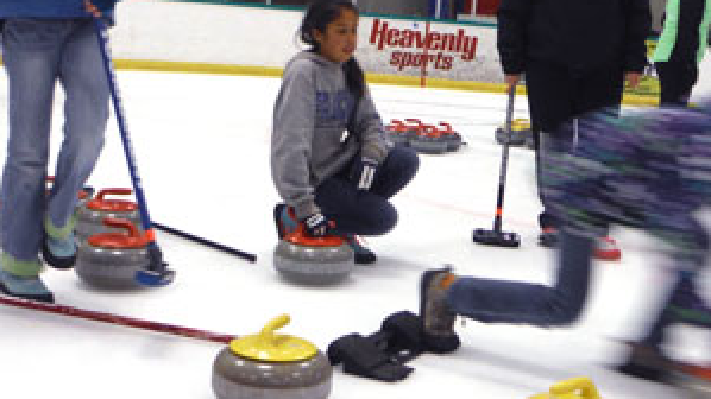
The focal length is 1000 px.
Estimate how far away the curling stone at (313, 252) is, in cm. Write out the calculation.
Endpoints: (272, 255), (354, 255)
Actual size: about 21.1 cm
Size in pixels = 354 - 272 = 82 px
Distance from the camera = focal length * actual size / size in pixels = 1000 * 21.1 / 82 = 257.3 cm
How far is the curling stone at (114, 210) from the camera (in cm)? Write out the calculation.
Endpoints: (75, 221), (138, 208)
Actual size: about 17.7 cm
Size in pixels = sqrt((138 - 75)^2 + (221 - 208)^2) = 64 px
Distance from the camera = focal length * actual size / size in pixels = 1000 * 17.7 / 64 = 276.6 cm
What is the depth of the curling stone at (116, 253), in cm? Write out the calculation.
Endpoints: (76, 254), (148, 254)
Actual size: about 17.6 cm
Size in pixels = 148 - 76 = 72 px
Distance from the camera = focal length * actual size / size in pixels = 1000 * 17.6 / 72 = 244.4 cm
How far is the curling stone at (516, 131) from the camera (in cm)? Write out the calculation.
Endpoints: (494, 133), (531, 133)
Actual size: about 22.7 cm
Size in pixels = 531 - 494 = 37 px
Distance from the camera = focal length * actual size / size in pixels = 1000 * 22.7 / 37 = 613.5 cm
